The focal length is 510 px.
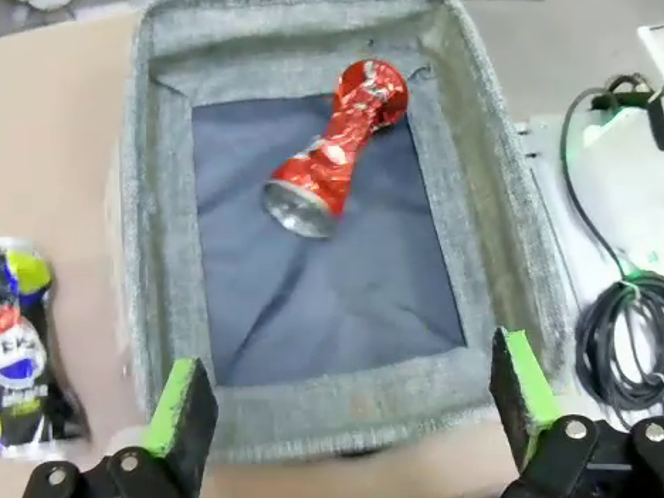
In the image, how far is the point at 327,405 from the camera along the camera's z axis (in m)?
0.30

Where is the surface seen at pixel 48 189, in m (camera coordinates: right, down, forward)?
(-0.203, -0.041, 0.330)

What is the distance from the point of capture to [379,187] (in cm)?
35.5

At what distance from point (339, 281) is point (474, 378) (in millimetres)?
106

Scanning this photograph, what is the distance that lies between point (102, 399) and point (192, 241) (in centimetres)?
11.6

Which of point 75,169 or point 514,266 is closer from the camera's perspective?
point 514,266

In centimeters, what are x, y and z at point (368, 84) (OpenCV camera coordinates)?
(2.5, -11.2, 33.8)

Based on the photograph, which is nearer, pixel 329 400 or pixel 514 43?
pixel 329 400

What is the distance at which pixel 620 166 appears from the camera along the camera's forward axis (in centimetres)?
46.8

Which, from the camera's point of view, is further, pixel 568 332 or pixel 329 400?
pixel 329 400

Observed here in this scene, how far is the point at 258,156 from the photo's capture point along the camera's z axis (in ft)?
1.15

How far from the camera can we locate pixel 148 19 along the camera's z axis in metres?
0.30

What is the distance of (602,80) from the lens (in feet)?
5.19

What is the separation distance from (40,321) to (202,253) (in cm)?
11.2

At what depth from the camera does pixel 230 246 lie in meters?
0.33

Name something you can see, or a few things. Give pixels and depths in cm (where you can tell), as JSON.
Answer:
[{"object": "red can", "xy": [339, 144], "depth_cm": 31.9}, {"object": "basket", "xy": [148, 229]}]

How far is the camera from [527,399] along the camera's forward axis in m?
0.11

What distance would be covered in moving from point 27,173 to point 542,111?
4.964 feet
